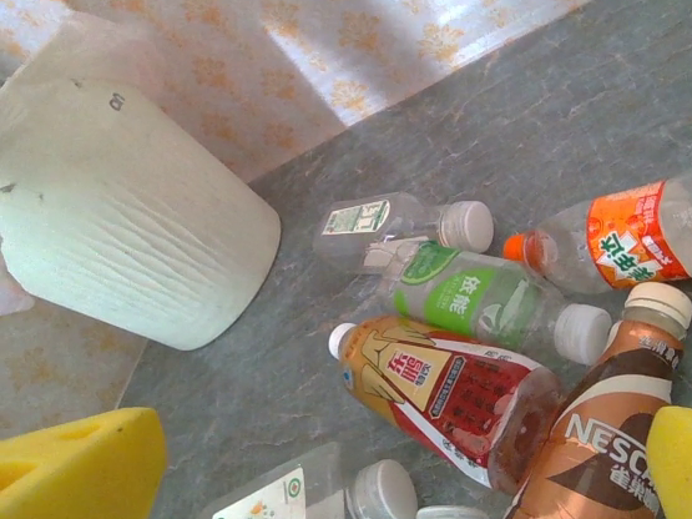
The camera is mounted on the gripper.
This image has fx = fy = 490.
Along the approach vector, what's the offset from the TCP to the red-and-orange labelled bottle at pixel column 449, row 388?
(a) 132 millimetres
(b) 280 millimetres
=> a
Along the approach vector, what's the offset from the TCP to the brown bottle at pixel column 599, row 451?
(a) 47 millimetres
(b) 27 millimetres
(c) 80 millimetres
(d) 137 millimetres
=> c
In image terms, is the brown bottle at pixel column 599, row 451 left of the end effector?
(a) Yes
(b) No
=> b
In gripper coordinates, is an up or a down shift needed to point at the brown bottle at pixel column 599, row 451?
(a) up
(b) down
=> b
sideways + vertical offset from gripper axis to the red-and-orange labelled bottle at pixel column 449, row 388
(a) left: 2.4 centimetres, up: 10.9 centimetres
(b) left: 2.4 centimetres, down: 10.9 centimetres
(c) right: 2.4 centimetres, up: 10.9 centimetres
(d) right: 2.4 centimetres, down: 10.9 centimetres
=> d
